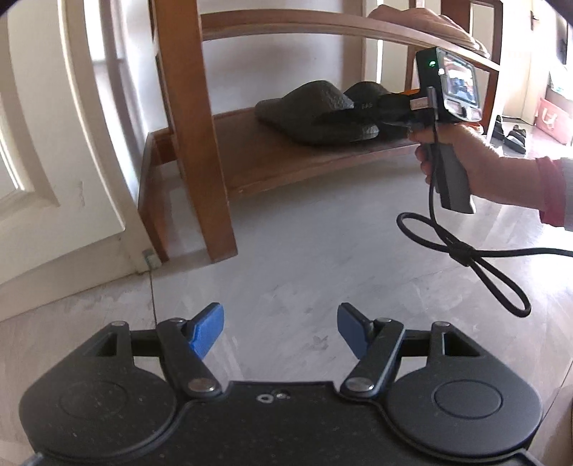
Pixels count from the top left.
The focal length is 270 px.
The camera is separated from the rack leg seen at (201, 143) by 229mm.
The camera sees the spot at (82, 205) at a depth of 219mm.
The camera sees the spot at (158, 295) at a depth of 295mm.
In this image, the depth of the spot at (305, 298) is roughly 285mm.
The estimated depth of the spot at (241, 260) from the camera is 335mm.
